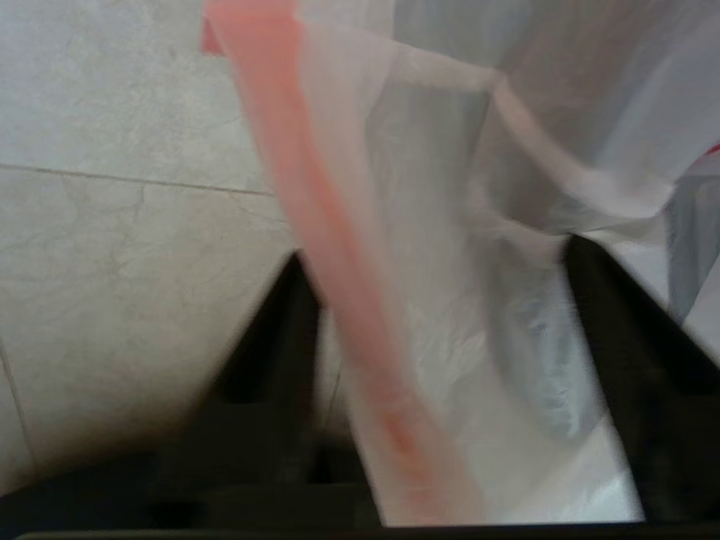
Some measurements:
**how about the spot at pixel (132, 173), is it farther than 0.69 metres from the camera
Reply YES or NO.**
NO

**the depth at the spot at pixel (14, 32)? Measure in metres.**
Estimated at 0.307 metres.

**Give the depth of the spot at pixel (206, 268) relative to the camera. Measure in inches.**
I'd say 16.9 inches.

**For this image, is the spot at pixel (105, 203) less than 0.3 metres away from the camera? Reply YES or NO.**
NO

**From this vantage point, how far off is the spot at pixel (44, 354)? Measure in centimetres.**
Approximately 45.4 centimetres.

